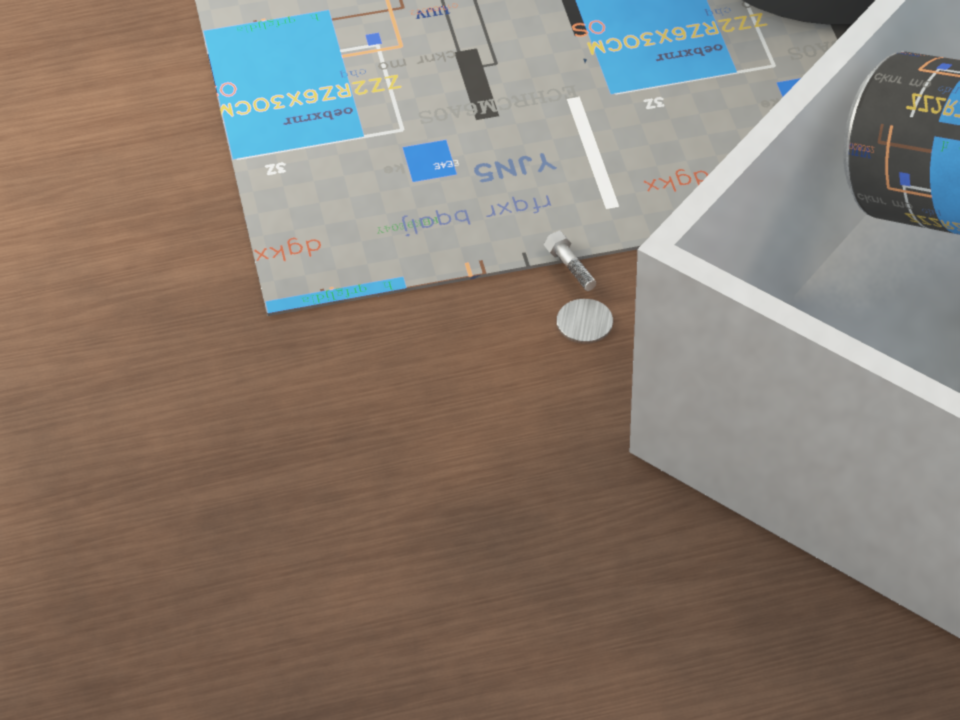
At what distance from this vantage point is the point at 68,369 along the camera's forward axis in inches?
41.85

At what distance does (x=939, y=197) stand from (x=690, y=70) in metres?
0.232

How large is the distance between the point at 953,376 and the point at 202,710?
335 millimetres

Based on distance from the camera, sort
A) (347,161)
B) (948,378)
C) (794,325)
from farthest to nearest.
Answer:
1. (347,161)
2. (948,378)
3. (794,325)

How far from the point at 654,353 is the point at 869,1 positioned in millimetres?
281

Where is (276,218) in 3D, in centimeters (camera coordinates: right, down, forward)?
(-8.9, -6.2, 111.4)

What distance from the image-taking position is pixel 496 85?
1165mm

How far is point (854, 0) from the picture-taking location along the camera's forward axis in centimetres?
117.0

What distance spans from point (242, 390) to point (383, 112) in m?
0.169

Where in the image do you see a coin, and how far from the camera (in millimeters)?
[584, 321], 1072 millimeters

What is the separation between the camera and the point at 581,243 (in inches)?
43.33

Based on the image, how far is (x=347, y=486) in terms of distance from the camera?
102.1 cm

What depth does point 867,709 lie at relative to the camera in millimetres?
948

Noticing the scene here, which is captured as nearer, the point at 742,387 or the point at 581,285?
the point at 742,387

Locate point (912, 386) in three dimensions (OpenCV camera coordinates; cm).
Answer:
(15.1, 0.9, 89.0)

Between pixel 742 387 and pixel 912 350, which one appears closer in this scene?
pixel 742 387

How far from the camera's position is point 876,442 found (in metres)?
0.920

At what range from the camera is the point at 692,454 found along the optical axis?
99.9cm
